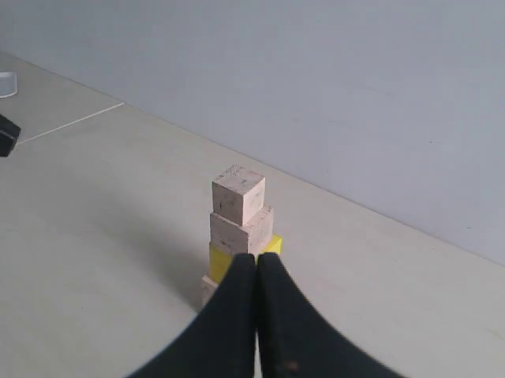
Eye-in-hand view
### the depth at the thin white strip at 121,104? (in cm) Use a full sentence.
Seen from the camera, the thin white strip at 121,104 lies at a depth of 105.8 centimetres.

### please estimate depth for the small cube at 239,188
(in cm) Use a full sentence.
The camera sees the small cube at 239,188 at a depth of 39.7 centimetres.

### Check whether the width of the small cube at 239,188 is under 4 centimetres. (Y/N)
N

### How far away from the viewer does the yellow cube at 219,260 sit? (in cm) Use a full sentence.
The depth of the yellow cube at 219,260 is 44.4 centimetres.

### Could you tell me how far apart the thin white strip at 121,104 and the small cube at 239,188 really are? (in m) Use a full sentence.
The vector from the thin white strip at 121,104 to the small cube at 239,188 has a length of 0.771 metres.

